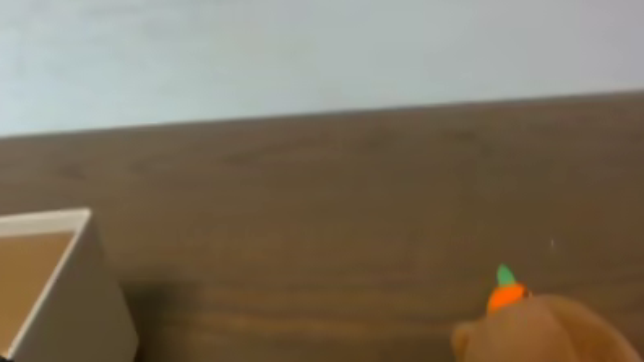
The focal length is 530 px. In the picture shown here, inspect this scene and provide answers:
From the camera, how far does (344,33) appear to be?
0.565 meters

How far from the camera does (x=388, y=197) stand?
17.55 inches

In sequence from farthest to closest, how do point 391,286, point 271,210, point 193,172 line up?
1. point 193,172
2. point 271,210
3. point 391,286

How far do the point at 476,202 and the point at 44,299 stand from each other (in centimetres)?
32.8

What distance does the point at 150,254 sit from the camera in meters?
0.398

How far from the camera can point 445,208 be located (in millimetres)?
426

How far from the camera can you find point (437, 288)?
1.139 feet

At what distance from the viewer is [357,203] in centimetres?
44.2

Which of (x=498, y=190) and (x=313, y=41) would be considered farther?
(x=313, y=41)

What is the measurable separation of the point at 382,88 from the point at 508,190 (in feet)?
0.669

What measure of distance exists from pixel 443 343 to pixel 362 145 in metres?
0.261

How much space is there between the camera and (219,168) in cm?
51.4

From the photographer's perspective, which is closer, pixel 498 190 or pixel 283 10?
pixel 498 190

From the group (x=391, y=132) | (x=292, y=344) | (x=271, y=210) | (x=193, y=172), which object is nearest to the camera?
(x=292, y=344)

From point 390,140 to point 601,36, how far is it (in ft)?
0.762

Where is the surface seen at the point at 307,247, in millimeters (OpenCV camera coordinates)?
(-12, 50, 395)

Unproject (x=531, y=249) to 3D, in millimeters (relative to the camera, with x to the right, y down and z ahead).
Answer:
(142, 47, 376)

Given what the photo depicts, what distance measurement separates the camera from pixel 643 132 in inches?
20.06

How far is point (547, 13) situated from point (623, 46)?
0.085 m

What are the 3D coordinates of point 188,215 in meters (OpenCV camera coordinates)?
(-0.115, 0.029, 0.444)

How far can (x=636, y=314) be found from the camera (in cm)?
31.9

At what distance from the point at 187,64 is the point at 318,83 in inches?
5.85

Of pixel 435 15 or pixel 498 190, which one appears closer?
pixel 498 190
